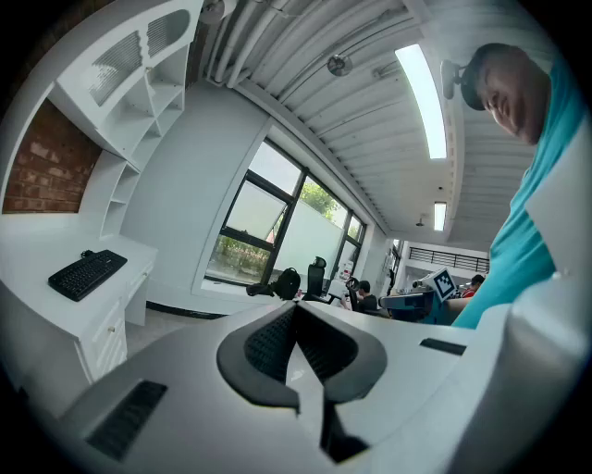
camera distance: the spot at (284,111) less than the spot at (326,162)?
=> Yep
How far into the scene is the spot at (182,275), counting from the camera? I need it in m.
=> About 1.20 meters
Estimate depth: the spot at (284,138). I need it in m.
=> About 1.79 meters
Given 4 meters, is the spot at (283,227) nearer the camera than that?
=> Yep
camera to the spot at (324,171) distance pls
I need it in m.
=> About 2.30 meters
In three-dimensional space, how far apart are the spot at (274,150) and the spot at (284,111)? I need it in m.
=> About 0.62 meters
Straight-line distance, the spot at (283,227) to the spot at (182,275)? I need it in m.
=> About 1.52 meters
What's the camera's distance to the spot at (274,150)? I need it in m.
=> About 2.02 meters
